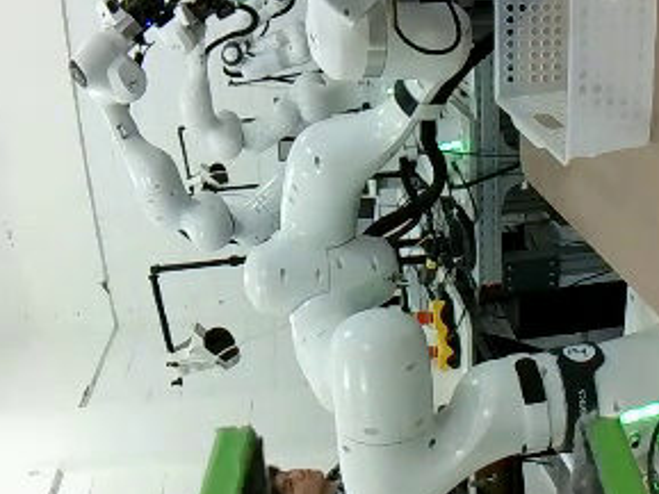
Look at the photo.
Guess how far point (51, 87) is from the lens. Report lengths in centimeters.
It's 470.8 cm away.
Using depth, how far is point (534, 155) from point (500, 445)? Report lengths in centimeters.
About 33.5 cm, straight-line.
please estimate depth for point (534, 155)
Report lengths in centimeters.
Its depth is about 93.4 cm.
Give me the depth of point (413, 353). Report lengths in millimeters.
It's roughly 850 mm from the lens.
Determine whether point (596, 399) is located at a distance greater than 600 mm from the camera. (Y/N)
Y.
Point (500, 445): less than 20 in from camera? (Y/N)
N.
